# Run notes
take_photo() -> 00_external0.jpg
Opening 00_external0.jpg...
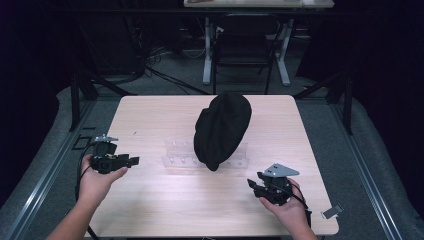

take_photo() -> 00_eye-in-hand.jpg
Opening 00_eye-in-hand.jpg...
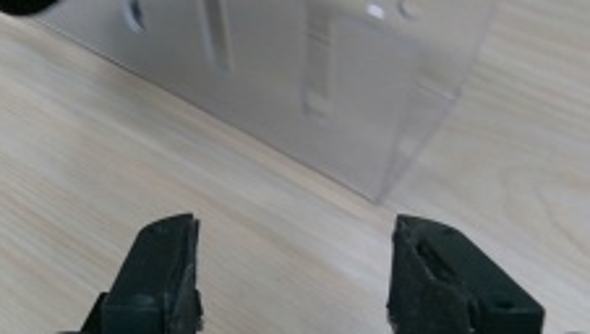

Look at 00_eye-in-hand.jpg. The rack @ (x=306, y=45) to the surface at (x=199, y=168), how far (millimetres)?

67 mm

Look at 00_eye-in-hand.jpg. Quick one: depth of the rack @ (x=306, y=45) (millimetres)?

167 mm

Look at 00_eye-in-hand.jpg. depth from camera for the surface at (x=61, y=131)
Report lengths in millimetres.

217 mm

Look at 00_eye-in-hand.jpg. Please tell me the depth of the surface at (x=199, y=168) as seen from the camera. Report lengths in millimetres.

210 mm

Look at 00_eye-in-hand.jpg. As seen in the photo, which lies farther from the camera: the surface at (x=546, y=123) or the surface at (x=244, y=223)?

the surface at (x=546, y=123)

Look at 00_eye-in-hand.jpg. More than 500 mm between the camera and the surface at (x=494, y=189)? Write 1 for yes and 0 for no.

0

